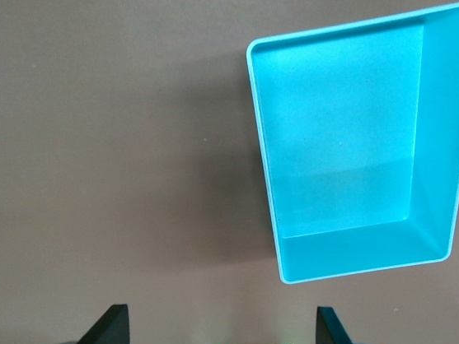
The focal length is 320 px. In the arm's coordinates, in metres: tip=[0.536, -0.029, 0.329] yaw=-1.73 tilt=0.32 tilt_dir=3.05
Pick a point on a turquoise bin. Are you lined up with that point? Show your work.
Turquoise bin: pixel (364, 103)
Going straight down, the gripper lands at: (231, 144)
Error right in the image ~ 0.185 m
Error up in the image ~ 0.056 m
Image right, in the arm's axes = (cos(yaw), sin(yaw)) = (cos(-1.73), sin(-1.73)) = (-0.159, -0.987)
Image up, in the arm's axes = (-sin(yaw), cos(yaw)) = (0.987, -0.159)
Move = error right * image right + error up * image up = 0.185 * (-0.159, -0.987) + 0.056 * (0.987, -0.159) = (0.026, -0.191) m
Target = tip + move = (0.536, -0.029) + (0.026, -0.191) = (0.562, -0.220) m
Length of the move = sqrt(0.026**2 + (-0.191)**2) = 0.193 m
Lined up (within 0.02 m)? 0.193 >= 0.02, so no
